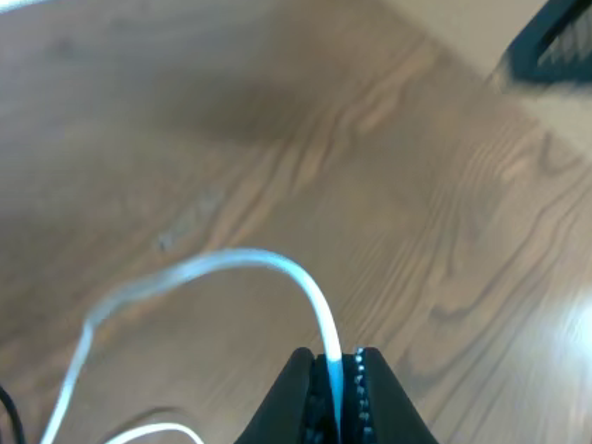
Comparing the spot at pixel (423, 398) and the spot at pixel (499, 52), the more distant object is the spot at pixel (499, 52).
